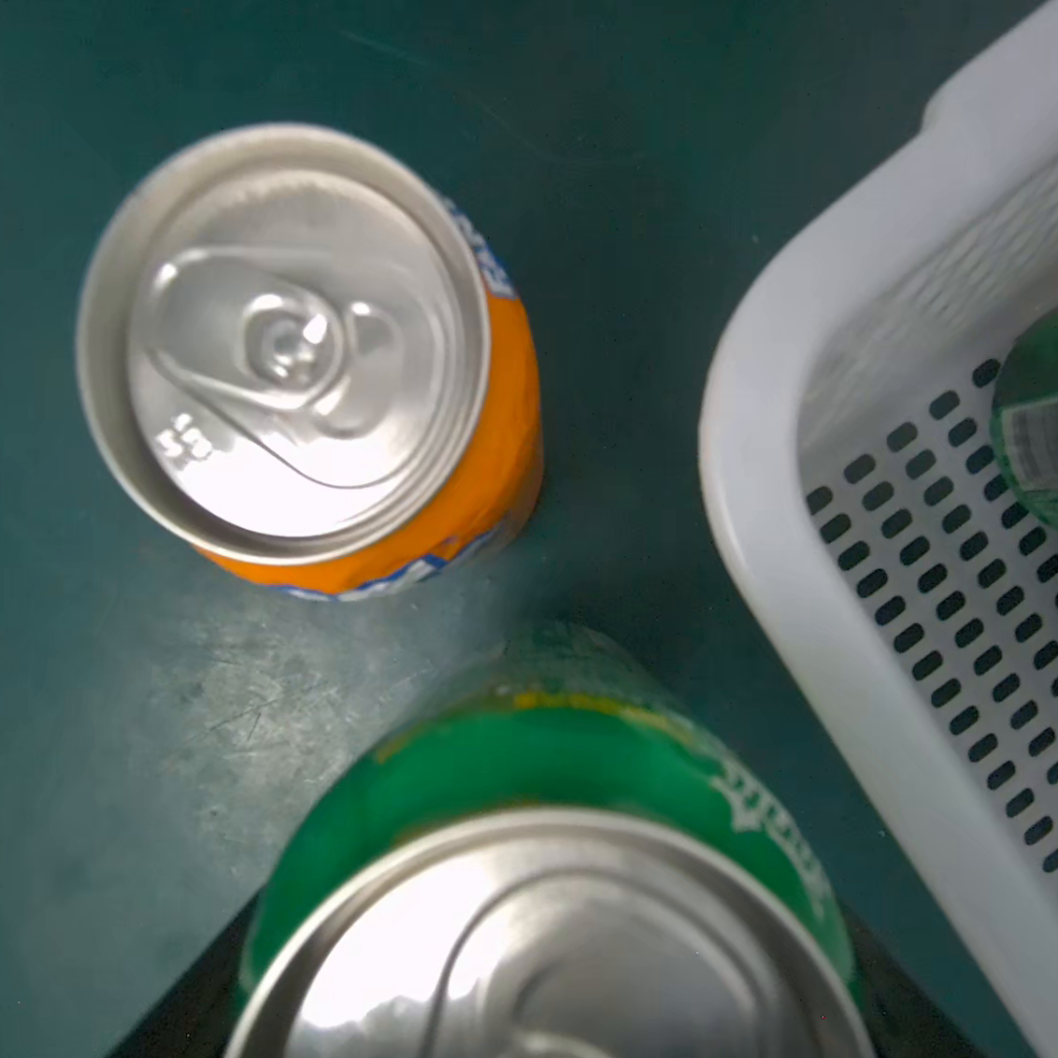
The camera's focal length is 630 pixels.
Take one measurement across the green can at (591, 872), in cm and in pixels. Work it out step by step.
Real size ~ 5.5 cm
Endpoints: (274, 872), (822, 872)
Apparent size = 822 - 274 = 548 px
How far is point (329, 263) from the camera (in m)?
0.085
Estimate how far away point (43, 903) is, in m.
0.204
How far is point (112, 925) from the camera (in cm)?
20.4
